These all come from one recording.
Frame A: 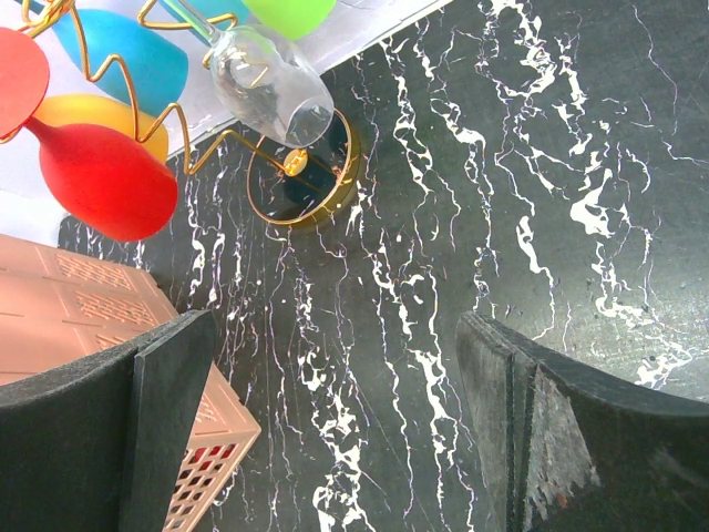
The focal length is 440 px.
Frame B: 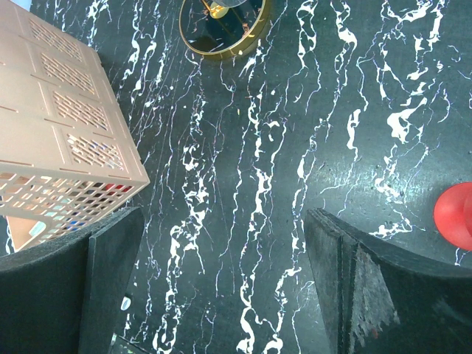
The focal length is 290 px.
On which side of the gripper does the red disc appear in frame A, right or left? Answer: left
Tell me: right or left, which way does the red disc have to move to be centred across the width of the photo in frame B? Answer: left
